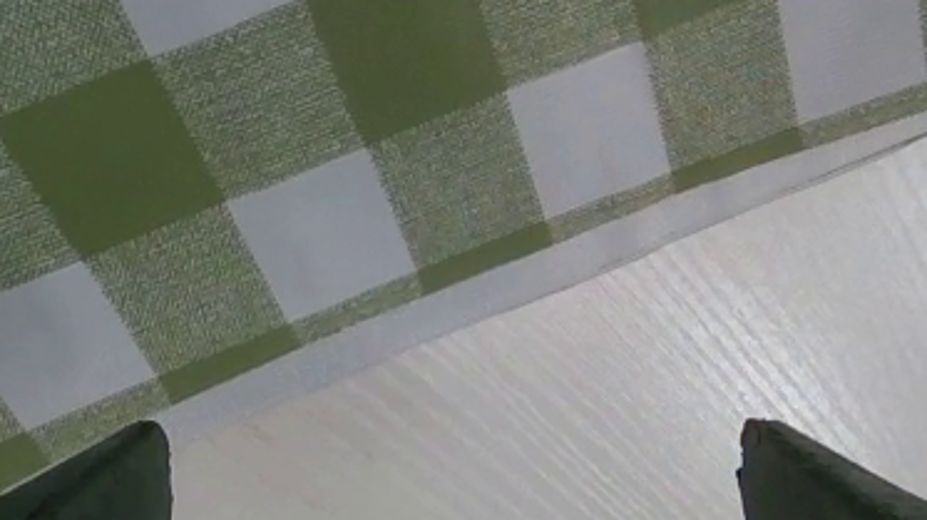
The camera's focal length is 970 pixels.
Depth-wise, along the approach, the cloth located at [115, 68] lies in front of the fingers by 35 mm.
Measured against the claw, the cloth located at [115, 68] lies left.
